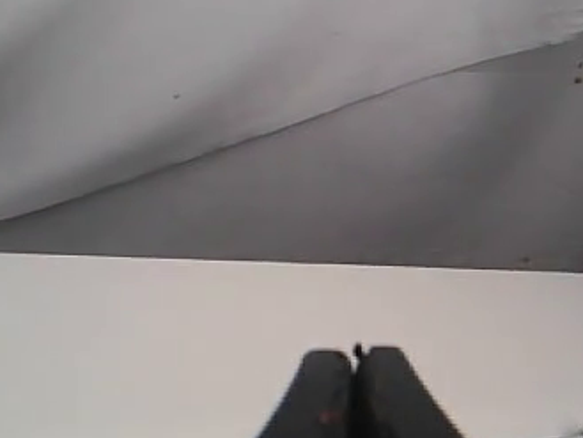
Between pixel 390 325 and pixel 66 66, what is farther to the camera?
pixel 66 66

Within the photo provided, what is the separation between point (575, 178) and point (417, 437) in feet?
3.62

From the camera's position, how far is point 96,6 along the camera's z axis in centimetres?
87.0

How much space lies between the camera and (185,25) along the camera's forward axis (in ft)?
2.97

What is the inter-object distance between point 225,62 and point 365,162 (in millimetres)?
216

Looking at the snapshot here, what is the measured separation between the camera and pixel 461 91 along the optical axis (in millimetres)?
1045

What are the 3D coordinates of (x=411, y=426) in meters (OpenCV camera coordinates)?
(0.013, 0.022, 0.092)

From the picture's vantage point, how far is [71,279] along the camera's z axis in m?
0.66

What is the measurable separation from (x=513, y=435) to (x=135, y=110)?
0.55 meters

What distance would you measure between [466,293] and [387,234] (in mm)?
358

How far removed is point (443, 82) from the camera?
103.3 cm

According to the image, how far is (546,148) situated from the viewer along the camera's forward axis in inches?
43.63

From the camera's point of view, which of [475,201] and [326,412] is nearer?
[326,412]

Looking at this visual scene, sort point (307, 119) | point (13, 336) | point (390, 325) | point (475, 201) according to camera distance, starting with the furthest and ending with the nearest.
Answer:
point (475, 201), point (307, 119), point (390, 325), point (13, 336)

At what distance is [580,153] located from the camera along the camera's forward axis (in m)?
1.12

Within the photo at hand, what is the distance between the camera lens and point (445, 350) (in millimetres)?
637

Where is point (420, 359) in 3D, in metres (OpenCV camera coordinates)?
(0.093, 0.100, 0.620)

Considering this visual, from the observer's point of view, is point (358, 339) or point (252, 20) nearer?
point (358, 339)

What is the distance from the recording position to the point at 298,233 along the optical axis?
41.38 inches

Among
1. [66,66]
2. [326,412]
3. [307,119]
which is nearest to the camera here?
[326,412]

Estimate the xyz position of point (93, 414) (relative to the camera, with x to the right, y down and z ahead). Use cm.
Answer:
(-11.3, 11.1, 50.7)

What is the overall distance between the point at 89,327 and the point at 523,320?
0.34m

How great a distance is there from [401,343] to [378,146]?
444 millimetres
